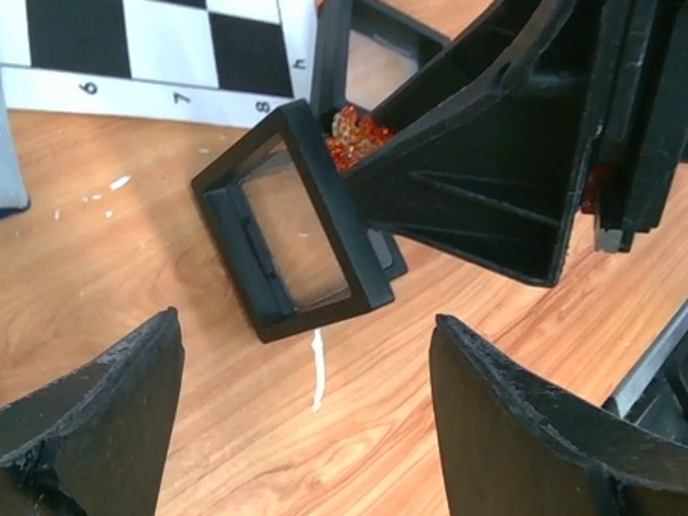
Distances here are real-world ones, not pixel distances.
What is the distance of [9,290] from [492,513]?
0.566 ft

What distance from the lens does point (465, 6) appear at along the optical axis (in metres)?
0.380

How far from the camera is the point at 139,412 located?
4.22 inches

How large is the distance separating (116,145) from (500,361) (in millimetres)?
179

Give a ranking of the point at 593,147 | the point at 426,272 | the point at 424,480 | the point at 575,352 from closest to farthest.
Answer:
the point at 593,147, the point at 424,480, the point at 426,272, the point at 575,352

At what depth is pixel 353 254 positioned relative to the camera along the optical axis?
197 millimetres

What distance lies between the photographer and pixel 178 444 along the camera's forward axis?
0.227 meters

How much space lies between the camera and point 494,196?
197 mm

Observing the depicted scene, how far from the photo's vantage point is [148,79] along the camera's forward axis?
252 millimetres

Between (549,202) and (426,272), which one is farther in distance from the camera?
(426,272)

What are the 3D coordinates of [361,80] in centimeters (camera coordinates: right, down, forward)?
(0.8, -8.6, 31.7)

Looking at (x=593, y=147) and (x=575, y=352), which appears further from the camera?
(x=575, y=352)

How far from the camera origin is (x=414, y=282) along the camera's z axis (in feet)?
1.007

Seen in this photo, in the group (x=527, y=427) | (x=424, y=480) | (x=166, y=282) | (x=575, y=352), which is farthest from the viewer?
(x=575, y=352)

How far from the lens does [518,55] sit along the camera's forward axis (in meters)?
0.165

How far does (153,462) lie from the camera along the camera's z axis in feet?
0.389

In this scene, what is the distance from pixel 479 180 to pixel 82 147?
0.141 meters

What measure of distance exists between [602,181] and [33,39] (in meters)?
0.199

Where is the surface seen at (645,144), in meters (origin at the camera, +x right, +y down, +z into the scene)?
(0.077, -0.029, 0.171)

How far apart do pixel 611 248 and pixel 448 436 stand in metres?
0.099

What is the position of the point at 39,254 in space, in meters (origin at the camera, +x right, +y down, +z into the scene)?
(-0.103, -0.001, 0.215)

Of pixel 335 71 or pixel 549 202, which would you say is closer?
pixel 549 202

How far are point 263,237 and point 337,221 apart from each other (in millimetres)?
75
